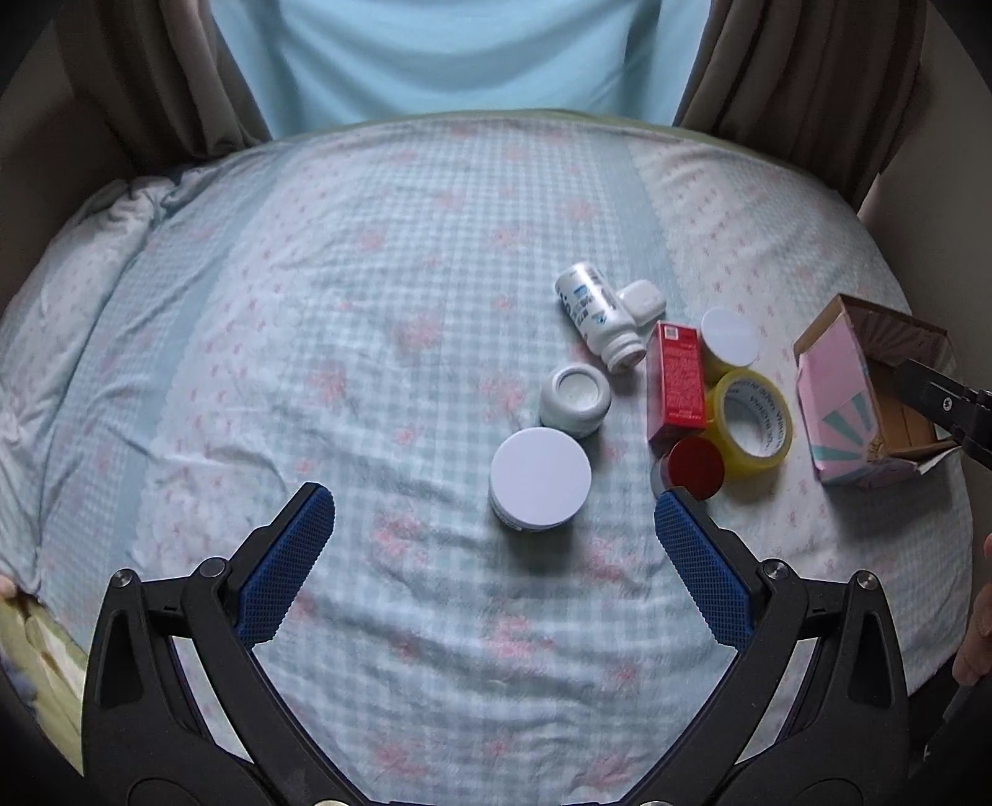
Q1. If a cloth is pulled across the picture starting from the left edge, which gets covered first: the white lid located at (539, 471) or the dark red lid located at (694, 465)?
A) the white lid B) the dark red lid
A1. A) the white lid

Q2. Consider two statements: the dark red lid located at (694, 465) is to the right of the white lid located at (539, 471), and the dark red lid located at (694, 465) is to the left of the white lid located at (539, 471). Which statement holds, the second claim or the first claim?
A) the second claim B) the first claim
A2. B) the first claim

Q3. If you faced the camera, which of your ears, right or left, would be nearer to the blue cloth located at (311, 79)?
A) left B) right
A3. B) right

